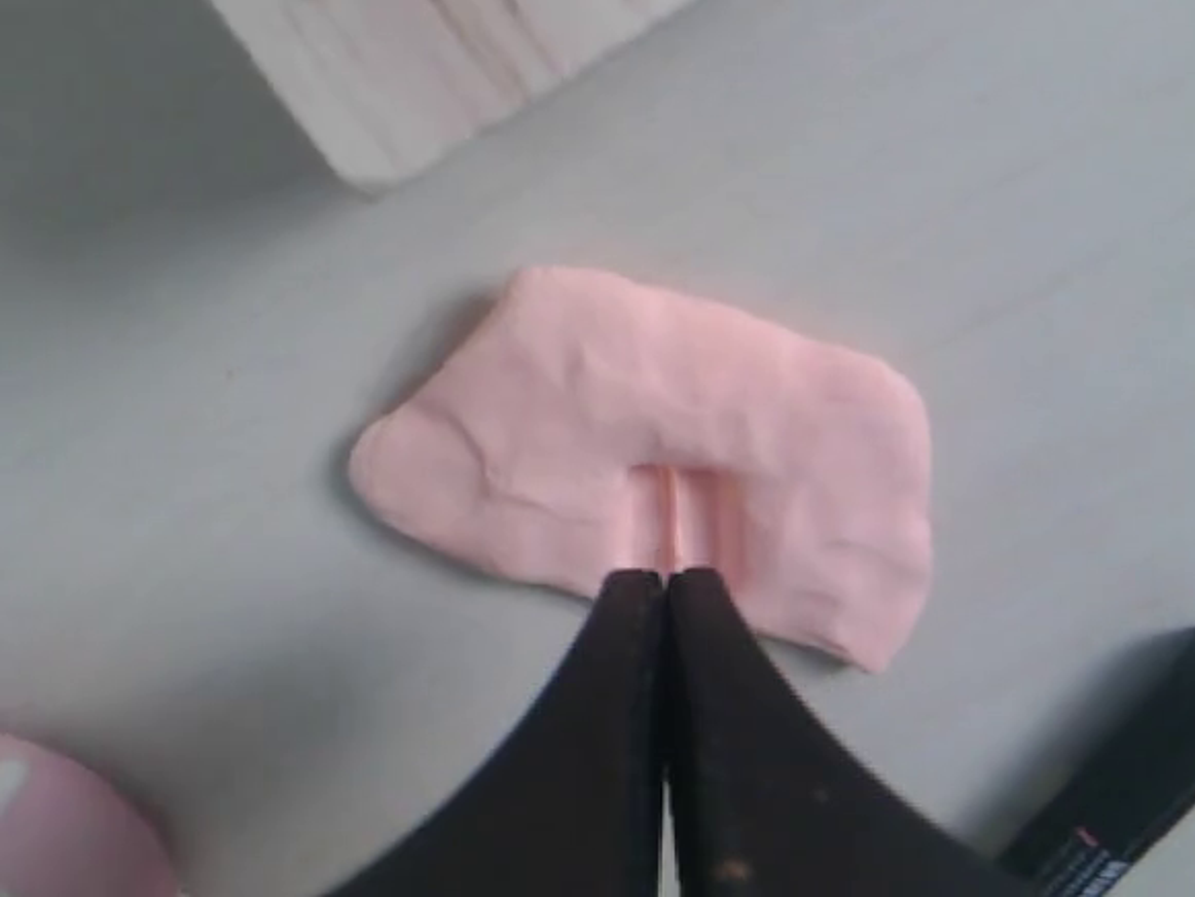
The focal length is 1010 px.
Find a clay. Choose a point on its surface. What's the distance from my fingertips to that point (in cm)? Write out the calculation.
Where the fingertips would meet: at (667, 648), depth ≈ 12.0 cm
Clay: at (620, 422), depth ≈ 14.4 cm
Ahead = object depth − fingertip depth = 14.4 − 12.0 = 2.4 cm
Right of the fingertips ≈ -0.6 cm
Down from the fingertips ≈ -2.5 cm
Distance = √(ahead² + right² + down²) = √(2.4² + (-0.6)² + (-2.5)²) = 3.5 cm
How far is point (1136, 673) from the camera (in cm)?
16.9
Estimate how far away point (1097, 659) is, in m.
0.168
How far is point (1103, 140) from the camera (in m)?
0.140
